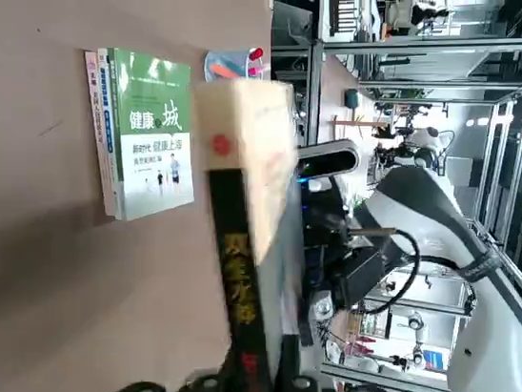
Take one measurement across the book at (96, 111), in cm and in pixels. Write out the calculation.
Actual size ~ 22.6 cm
Edge pixels: (90, 52), (109, 215)
Size in the image = sqrt((109 - 90)**2 + (215 - 52)**2) = 164 px
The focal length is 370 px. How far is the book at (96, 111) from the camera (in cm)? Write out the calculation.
Depth = focal length * actual size / size in the image = 370 * 22.6 / 164 = 51.0 cm
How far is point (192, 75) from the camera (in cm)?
73.7
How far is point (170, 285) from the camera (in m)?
0.75
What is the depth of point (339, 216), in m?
0.34
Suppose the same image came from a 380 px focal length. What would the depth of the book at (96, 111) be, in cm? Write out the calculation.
Depth = focal length * actual size / size in the image = 380 * 22.6 / 164 = 52.4 cm
